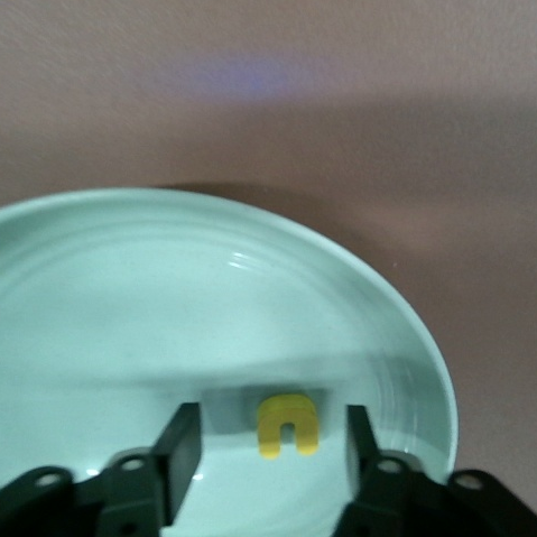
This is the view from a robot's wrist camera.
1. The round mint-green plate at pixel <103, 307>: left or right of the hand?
left
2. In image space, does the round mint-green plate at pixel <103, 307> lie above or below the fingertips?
above
